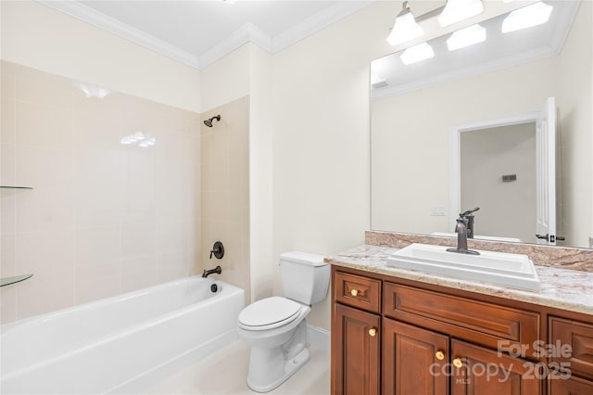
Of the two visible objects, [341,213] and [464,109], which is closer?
[464,109]

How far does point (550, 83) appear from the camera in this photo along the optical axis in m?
1.23

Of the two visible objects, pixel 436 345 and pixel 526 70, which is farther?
pixel 526 70

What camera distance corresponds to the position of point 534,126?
50.3 inches

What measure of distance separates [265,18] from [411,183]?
1719 mm

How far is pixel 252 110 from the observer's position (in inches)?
89.5

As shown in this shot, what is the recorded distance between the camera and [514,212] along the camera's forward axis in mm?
1344

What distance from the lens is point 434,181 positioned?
1.58 m

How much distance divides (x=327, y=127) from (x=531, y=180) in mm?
1283

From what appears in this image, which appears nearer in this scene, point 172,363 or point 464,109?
point 464,109

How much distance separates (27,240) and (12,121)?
0.79 meters

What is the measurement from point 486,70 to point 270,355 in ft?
6.97

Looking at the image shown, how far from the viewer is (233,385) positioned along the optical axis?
1.68m

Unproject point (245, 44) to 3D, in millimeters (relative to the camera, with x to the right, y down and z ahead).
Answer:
(-453, -1342, 2264)

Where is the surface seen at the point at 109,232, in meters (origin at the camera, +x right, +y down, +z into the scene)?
(-1.52, 0.28, 2.09)

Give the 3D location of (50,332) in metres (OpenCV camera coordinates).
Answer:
(-1.67, 0.91, 1.74)

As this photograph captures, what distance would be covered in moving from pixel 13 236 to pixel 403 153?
2605 millimetres

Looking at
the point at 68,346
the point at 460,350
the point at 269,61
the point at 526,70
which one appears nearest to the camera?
the point at 460,350

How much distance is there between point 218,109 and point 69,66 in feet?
3.63

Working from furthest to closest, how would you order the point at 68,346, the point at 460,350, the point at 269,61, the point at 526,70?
1. the point at 269,61
2. the point at 68,346
3. the point at 526,70
4. the point at 460,350

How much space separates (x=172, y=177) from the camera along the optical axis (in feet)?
8.20

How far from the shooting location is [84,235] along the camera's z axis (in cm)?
196

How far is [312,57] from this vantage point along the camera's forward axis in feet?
6.95
